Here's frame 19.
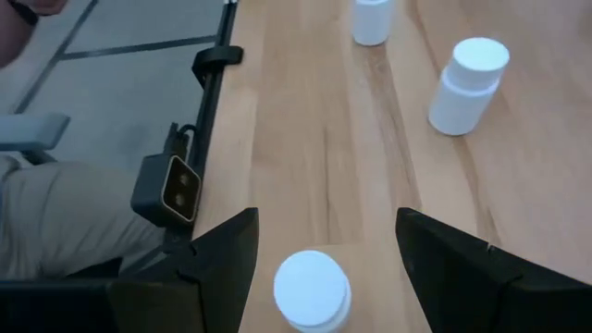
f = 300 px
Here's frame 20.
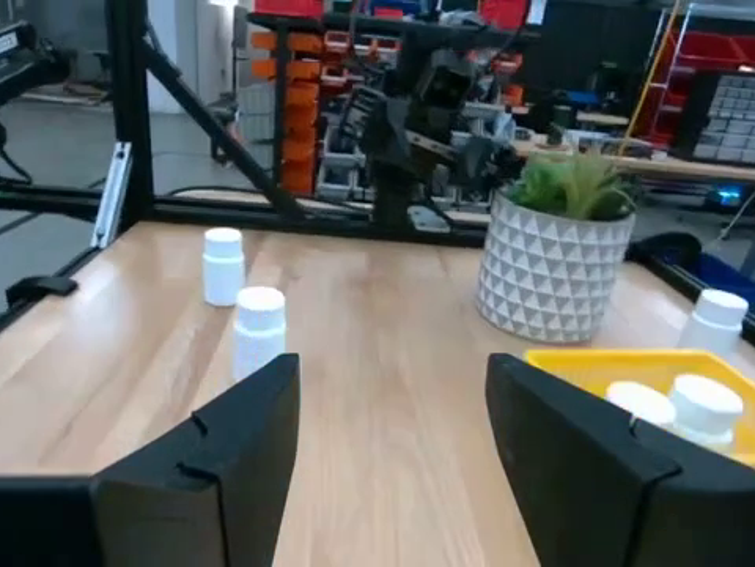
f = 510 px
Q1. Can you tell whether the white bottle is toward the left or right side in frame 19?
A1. right

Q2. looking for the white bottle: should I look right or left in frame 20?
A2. left

